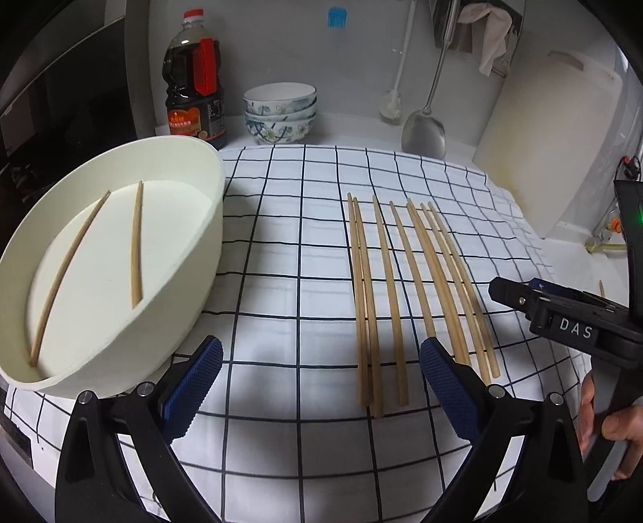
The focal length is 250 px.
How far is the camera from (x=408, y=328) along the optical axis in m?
0.19

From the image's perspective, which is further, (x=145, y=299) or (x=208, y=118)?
(x=208, y=118)

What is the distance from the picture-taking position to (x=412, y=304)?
20.5cm

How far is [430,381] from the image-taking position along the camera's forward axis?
0.308 feet

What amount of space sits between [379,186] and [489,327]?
22.6 cm

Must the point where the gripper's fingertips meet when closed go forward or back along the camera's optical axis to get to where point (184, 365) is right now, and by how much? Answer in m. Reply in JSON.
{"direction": "back", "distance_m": 0.051}

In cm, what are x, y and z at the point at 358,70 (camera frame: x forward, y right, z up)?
(34.0, 6.7, 36.3)

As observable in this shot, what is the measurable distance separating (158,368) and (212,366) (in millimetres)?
86

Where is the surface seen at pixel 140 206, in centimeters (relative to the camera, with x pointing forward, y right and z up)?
(20.8, -19.8, 6.8)

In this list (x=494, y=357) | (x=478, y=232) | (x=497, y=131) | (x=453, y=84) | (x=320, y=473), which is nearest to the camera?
(x=320, y=473)

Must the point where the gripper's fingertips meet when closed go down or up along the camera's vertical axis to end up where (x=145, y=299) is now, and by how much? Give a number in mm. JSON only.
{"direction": "up", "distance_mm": 21}

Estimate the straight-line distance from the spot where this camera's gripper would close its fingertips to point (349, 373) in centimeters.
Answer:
5.4

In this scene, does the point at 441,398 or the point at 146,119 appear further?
the point at 146,119

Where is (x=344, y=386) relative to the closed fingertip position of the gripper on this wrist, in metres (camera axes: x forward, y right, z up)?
(0.025, 0.016, -0.046)

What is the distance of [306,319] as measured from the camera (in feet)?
0.61

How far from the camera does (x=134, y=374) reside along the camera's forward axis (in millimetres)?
107

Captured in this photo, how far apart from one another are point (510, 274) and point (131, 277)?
40.3cm

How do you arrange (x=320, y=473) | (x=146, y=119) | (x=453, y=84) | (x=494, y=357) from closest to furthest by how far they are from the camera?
(x=320, y=473)
(x=494, y=357)
(x=146, y=119)
(x=453, y=84)

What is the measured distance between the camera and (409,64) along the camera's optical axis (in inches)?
12.68

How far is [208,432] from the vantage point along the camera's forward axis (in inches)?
4.73

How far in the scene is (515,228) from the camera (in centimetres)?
31.6

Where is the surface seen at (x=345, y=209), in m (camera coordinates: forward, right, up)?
(0.278, 0.027, 0.069)

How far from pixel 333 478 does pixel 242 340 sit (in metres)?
0.11

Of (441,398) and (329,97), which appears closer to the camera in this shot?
(441,398)

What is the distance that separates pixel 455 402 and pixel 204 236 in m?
0.14

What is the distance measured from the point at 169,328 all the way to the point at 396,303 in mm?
172

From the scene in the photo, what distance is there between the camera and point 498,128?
14.67 inches
